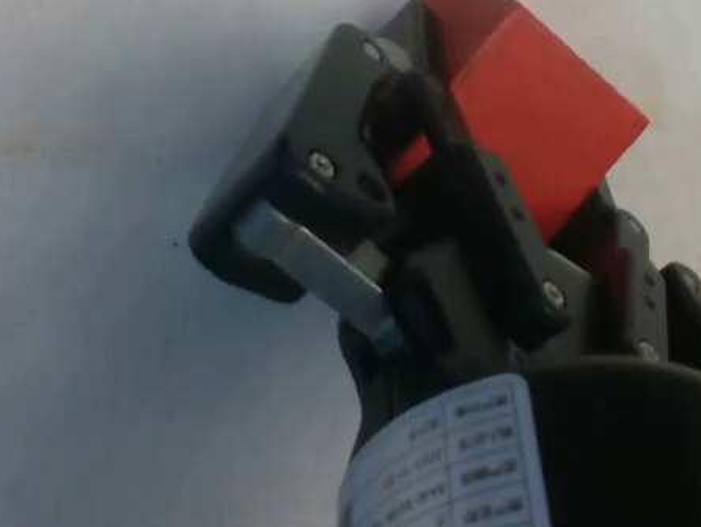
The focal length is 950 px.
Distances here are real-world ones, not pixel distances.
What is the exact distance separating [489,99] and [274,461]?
0.15 meters

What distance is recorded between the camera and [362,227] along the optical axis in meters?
0.15

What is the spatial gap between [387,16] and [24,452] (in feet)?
0.53

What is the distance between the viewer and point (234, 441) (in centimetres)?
30.0

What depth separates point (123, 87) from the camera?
24.5 centimetres

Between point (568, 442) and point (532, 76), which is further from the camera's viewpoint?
point (532, 76)

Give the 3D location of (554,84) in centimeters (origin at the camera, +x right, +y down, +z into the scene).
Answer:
(4.5, -4.0, 21.1)

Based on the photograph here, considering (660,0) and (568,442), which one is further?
(660,0)

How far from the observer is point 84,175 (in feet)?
0.83

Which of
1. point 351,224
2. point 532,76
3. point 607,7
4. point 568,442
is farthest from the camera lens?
point 607,7

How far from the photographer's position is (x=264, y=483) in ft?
1.01

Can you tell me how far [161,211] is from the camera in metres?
0.26

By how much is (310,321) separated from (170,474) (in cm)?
6.5

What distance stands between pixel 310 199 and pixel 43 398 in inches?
6.36

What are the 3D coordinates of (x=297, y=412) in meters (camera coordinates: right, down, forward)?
(-0.016, 0.047, 0.301)

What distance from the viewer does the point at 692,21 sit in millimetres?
278

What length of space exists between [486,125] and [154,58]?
0.295 feet

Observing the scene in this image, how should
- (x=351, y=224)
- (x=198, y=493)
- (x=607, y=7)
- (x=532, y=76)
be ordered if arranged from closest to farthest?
(x=351, y=224), (x=532, y=76), (x=607, y=7), (x=198, y=493)

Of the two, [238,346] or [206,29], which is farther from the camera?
[238,346]

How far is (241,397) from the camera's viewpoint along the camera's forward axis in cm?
29.4

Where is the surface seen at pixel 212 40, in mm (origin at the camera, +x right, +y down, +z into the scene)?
(-35, -58, 246)

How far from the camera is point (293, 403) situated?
29.9 cm
